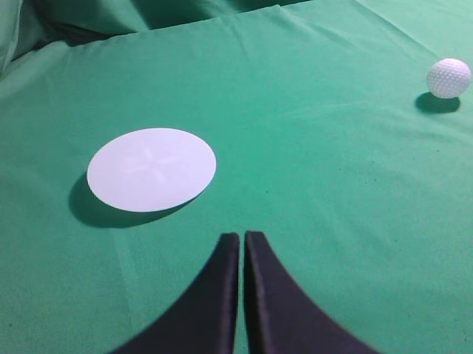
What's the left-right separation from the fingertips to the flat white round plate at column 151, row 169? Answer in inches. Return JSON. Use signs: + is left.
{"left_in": 3.3}

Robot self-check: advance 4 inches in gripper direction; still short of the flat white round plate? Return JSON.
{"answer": true}

